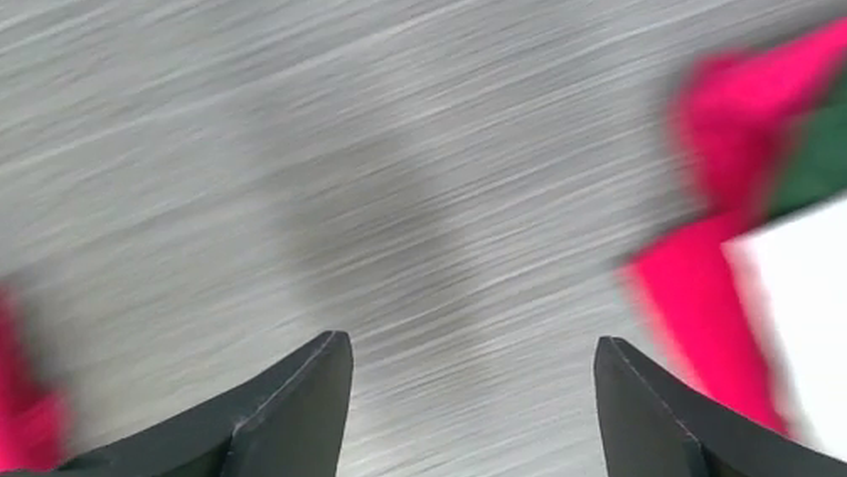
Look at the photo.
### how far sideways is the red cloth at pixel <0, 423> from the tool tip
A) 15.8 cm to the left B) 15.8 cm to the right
A

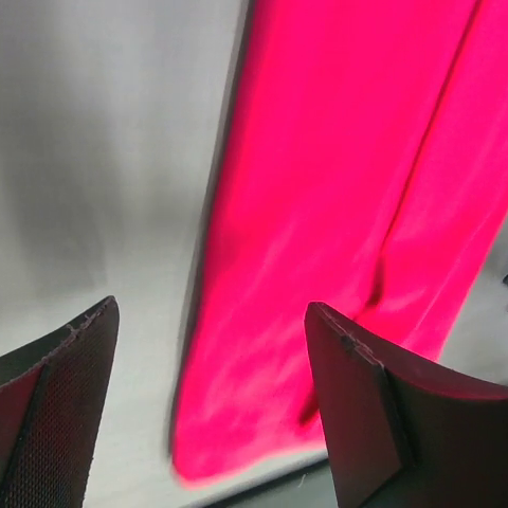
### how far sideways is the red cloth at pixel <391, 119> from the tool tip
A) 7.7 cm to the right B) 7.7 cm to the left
A

